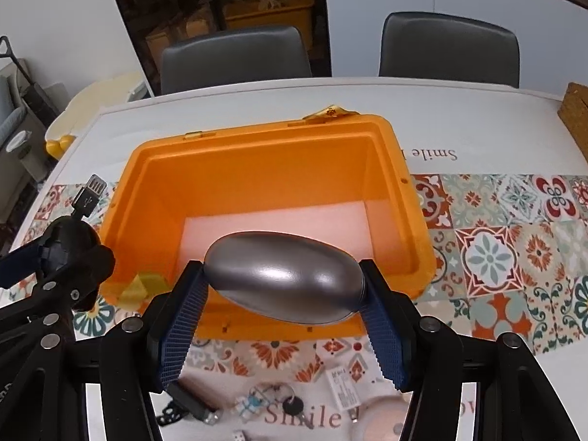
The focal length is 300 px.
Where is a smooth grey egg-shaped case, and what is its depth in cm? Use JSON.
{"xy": [283, 278], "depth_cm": 9.0}
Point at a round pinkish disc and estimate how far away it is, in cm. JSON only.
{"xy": [377, 433], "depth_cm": 19.9}
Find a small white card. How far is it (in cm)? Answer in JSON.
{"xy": [342, 385], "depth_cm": 23.6}
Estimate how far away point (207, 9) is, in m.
1.16
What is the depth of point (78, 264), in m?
0.12
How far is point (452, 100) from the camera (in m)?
0.54
